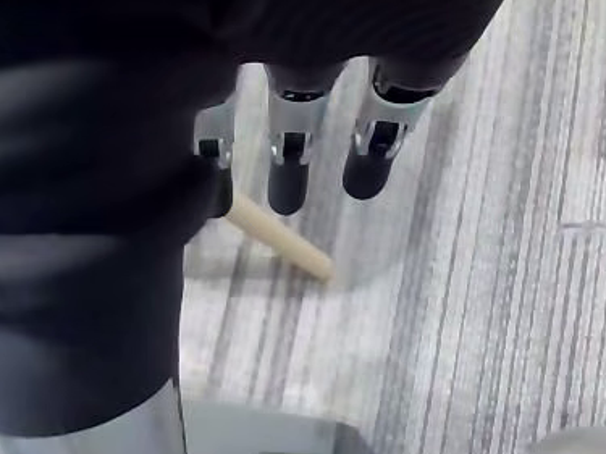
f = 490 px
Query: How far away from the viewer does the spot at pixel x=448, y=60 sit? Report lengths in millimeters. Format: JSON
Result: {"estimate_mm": 109}
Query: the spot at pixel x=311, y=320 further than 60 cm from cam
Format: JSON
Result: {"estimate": false}
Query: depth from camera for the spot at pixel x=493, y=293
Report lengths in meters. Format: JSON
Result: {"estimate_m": 0.406}
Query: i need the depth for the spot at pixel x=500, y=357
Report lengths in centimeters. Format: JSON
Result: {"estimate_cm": 38.5}
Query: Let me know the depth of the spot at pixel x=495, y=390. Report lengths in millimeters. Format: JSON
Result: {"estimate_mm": 377}
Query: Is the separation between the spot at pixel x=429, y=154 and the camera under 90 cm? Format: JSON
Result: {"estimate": true}
